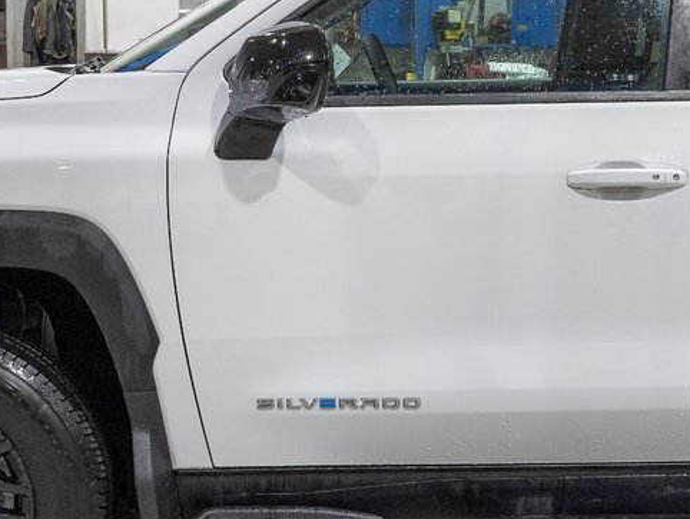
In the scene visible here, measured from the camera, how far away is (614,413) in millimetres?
2767

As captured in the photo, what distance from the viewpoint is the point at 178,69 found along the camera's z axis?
275 centimetres

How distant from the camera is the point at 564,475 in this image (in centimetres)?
282

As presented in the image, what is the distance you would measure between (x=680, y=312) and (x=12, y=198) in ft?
4.53

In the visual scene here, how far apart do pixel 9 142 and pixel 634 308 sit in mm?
1321

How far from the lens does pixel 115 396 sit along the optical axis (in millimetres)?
3030

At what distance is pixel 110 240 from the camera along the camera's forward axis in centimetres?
266

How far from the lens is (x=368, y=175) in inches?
105

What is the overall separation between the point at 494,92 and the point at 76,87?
87 cm

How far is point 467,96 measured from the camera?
108 inches

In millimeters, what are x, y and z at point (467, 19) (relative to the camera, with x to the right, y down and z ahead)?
(256, -508, 2829)

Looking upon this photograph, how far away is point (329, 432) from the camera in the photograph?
273 centimetres

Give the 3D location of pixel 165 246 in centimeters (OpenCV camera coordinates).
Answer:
(-36, -3, 266)

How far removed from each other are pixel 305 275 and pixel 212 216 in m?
0.22

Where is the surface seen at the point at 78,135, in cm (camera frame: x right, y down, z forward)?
(-55, -26, 268)

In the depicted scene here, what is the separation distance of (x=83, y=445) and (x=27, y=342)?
0.29 metres

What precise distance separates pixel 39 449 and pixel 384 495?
0.73m

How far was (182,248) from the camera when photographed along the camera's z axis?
8.75 ft
